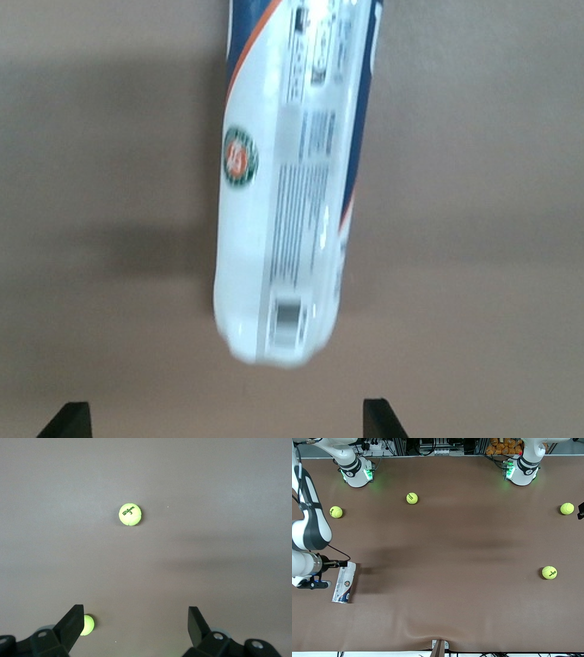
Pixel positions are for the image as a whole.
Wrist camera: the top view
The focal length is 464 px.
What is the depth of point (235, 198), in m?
0.225
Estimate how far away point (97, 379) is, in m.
0.345
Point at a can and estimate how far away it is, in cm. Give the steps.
Location: (292, 177)
Edges: (220, 151), (359, 160)
Size in the image = √((359 - 220)² + (160 - 151)²) = 139 px
Physical size ≈ 6.7 cm
Depth = focal length × physical size / size in the image = 464 × 6.7 / 139 = 22.4 cm
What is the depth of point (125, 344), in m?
0.334
